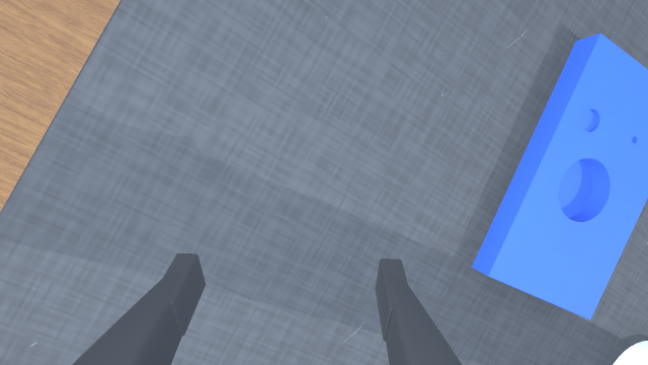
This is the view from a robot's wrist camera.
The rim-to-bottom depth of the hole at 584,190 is 1.3 centimetres.
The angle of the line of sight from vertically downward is 14°.
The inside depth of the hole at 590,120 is 0.3 centimetres.
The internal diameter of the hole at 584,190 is 4.9 centimetres.
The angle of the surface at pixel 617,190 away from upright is 90°.
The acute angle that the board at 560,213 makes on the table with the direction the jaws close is 67°.
